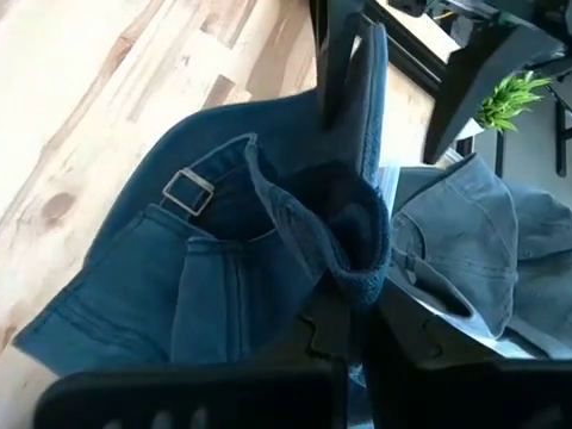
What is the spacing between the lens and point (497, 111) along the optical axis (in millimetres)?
551

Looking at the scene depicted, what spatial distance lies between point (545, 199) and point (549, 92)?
3381 millimetres

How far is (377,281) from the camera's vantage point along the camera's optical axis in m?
0.088

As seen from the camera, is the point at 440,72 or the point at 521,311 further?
the point at 440,72

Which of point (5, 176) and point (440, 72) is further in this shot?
point (440, 72)

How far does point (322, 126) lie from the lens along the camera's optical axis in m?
0.180

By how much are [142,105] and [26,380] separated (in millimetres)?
264

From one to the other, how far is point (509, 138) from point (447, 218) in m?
2.518

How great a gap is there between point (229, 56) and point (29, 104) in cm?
22.0

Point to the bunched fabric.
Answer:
(336, 244)

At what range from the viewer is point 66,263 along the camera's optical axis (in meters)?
0.340

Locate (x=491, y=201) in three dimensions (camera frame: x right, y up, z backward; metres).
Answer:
(0.224, 0.014, -0.400)

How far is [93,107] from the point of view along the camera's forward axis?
0.385m

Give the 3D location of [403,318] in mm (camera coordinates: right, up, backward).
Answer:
(22, -19, -70)

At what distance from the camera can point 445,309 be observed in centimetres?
34.2

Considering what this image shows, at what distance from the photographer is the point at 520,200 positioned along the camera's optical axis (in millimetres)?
403

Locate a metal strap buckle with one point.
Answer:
(184, 188)

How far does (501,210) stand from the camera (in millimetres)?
403
